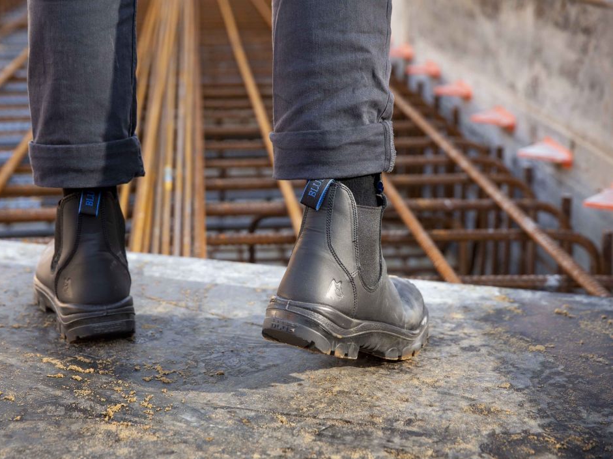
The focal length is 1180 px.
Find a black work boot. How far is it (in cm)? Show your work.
Position in the image: (344, 284)
Edge pixels: (307, 183), (370, 353)
Size in the image = √((370 − 307)² + (353 − 183)²) = 181 px
Actual size ≈ 20.8 cm
Depth = focal length × actual size / size in the image = 1180 × 20.8 / 181 = 135.6 cm
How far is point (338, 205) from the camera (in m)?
1.348
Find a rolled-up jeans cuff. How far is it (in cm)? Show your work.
Position in the image: (335, 152)
Edge pixels: (275, 157), (394, 146)
Size in the image = √((394 − 275)² + (157 − 146)²) = 120 px
Actual size ≈ 13.3 cm
Depth = focal length × actual size / size in the image = 1180 × 13.3 / 120 = 130.8 cm
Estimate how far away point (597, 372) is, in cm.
138.4
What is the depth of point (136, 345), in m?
1.463
